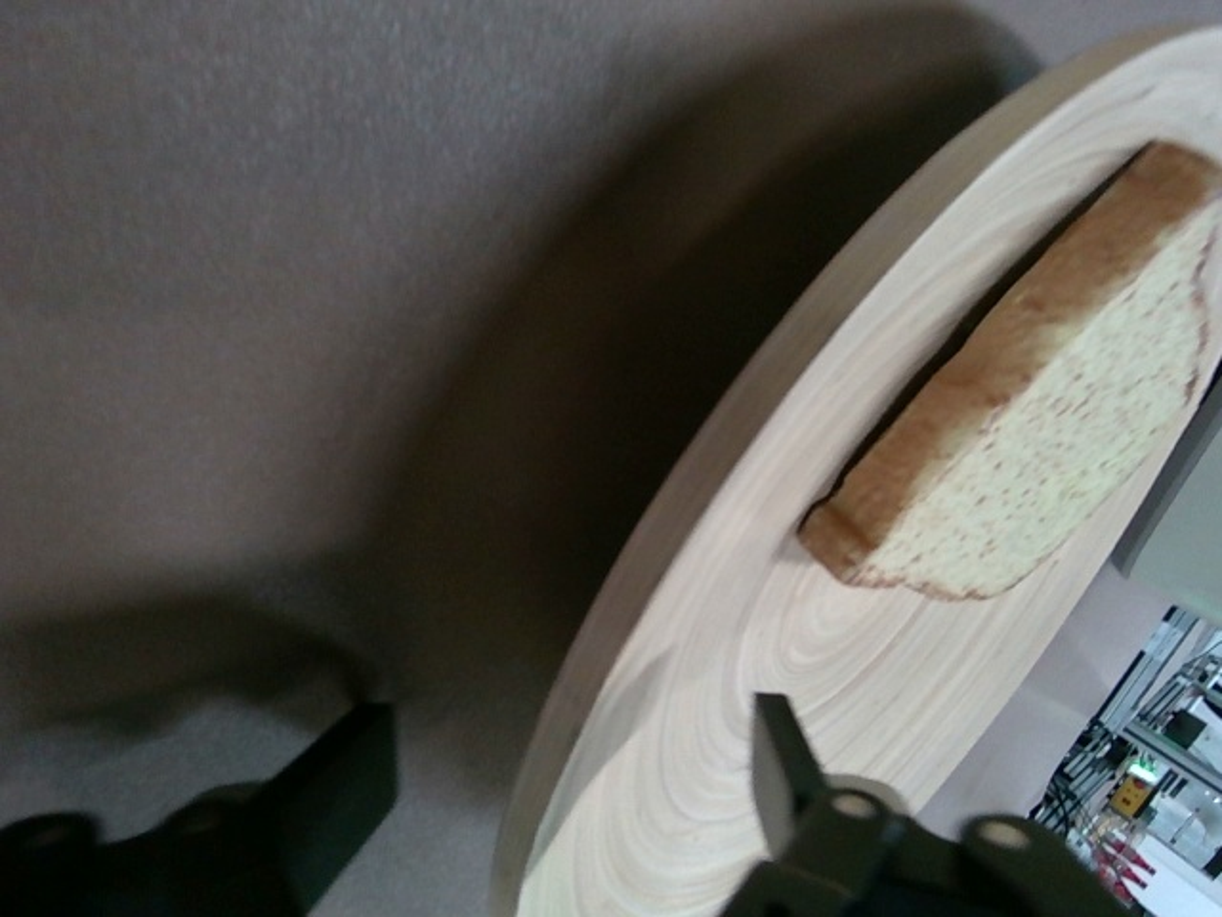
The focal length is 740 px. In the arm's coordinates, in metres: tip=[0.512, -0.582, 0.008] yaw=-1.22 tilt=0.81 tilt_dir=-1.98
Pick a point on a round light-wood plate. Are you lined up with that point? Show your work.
Round light-wood plate: pixel (631, 820)
Where the gripper would land, going straight down: (570, 746)
Error right in the picture ≈ 0.010 m
Error up in the picture ≈ -0.029 m
Picture right, in the arm's axes = (cos(yaw), sin(yaw)) = (cos(-1.22), sin(-1.22)) = (0.344, -0.939)
Picture up, in the arm's axes = (-sin(yaw), cos(yaw)) = (0.939, 0.344)
Move = error right · picture right + error up · picture up = 0.010 · (0.344, -0.939) + (-0.029) · (0.939, 0.344) = (-0.024, -0.019) m
Goal = tip + move = (0.512, -0.582) + (-0.024, -0.019) = (0.488, -0.601) m
Distance to move = √((-0.024)² + (-0.019)²) = 0.031 m
Lined up (within 0.02 m)? 0.031 ≥ 0.02, so no
